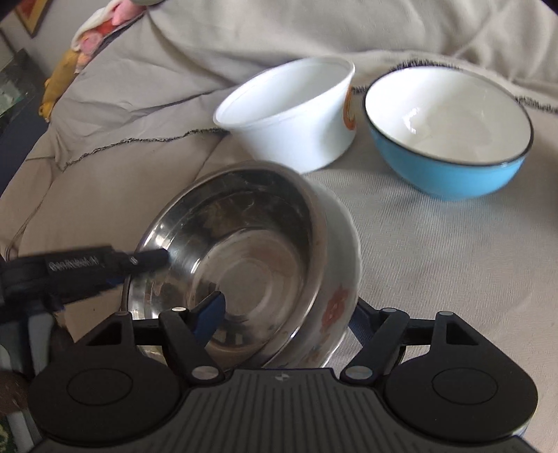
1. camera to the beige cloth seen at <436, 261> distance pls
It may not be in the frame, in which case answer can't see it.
162mm
